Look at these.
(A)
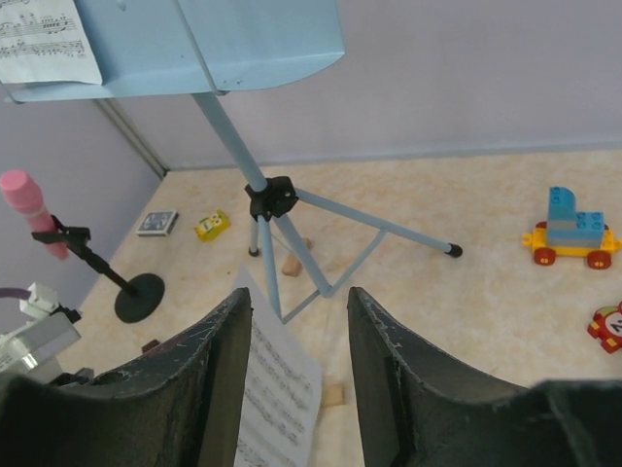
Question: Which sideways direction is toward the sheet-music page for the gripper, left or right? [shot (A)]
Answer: left

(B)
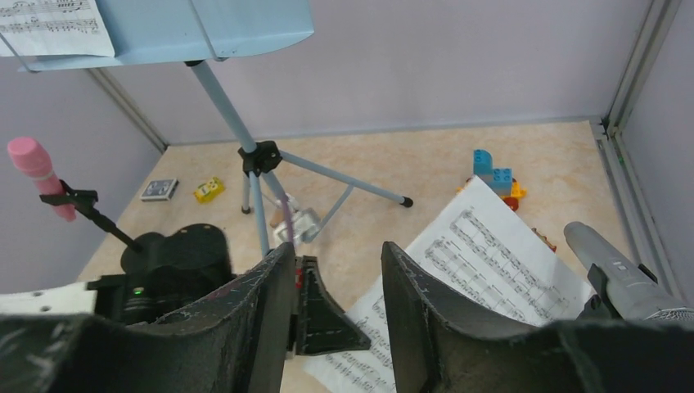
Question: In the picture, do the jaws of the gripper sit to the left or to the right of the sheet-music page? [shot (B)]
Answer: right

